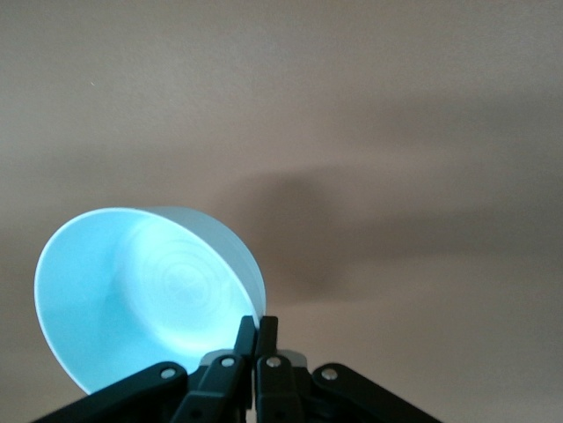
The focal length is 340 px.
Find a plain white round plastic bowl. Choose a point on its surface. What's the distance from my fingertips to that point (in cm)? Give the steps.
Where the fingertips would meet: pixel (261, 337), depth ≈ 16.4 cm
Plain white round plastic bowl: pixel (142, 288), depth ≈ 20.1 cm
Ahead = object depth − fingertip depth = 20.1 − 16.4 = 3.7 cm
Right of the fingertips ≈ -7.3 cm
Down from the fingertips ≈ -1.5 cm
Total distance = √(ahead² + right² + down²) = √(3.7² + (-7.3)² + (-1.5)²) = 8.3 cm
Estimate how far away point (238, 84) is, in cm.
26.1
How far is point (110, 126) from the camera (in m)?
0.285
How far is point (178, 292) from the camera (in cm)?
20.0
